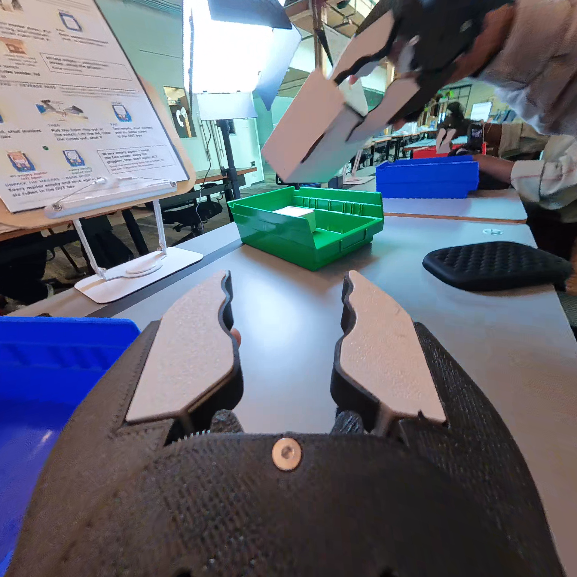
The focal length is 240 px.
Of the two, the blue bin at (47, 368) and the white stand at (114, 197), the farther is the white stand.
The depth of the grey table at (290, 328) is 12.6 inches.
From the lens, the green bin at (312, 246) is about 16.2 inches away.
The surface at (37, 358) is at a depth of 8.8 inches.
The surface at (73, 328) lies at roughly 7.9 inches from the camera.
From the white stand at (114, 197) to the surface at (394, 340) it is 19.4 inches.
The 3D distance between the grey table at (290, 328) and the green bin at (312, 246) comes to 6.2 inches.
